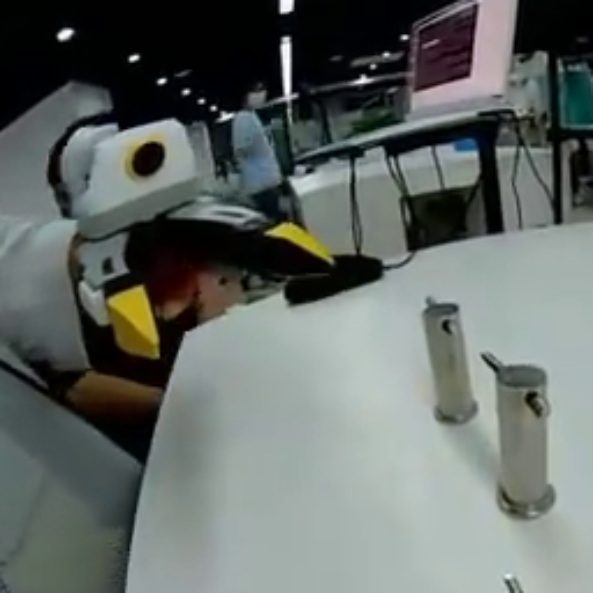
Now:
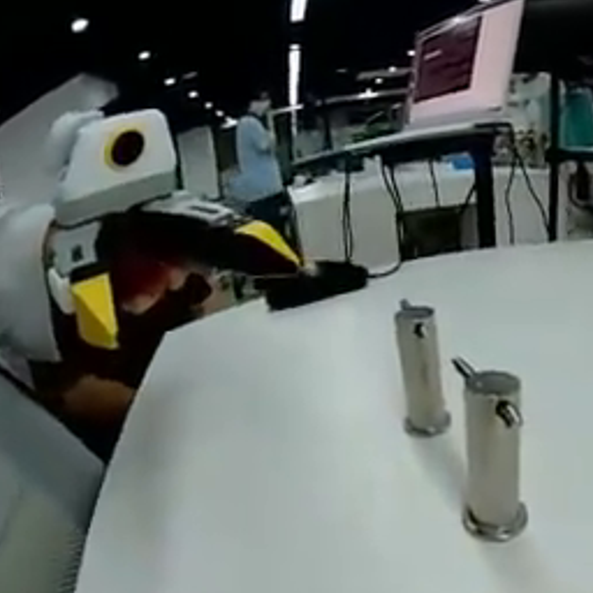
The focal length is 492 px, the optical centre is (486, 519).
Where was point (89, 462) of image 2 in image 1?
[127, 464]
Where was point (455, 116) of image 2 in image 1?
[457, 105]
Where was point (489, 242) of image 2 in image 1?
[497, 226]
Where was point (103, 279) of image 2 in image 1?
[138, 290]
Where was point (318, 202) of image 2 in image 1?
[321, 192]
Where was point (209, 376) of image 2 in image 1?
[236, 374]
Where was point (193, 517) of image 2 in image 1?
[236, 511]
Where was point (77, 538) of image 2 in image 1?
[123, 540]
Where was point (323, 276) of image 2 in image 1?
[338, 270]
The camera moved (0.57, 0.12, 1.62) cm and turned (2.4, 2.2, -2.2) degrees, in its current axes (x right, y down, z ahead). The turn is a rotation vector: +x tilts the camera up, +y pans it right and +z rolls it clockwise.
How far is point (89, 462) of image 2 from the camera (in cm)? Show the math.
In image 1: (127, 464)
Lens distortion: too large to triangulate
Estimated depth ~ 25.1 cm
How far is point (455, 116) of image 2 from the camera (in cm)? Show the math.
In image 1: (457, 105)
Lens distortion: too large to triangulate
Estimated depth ~ 58.7 cm
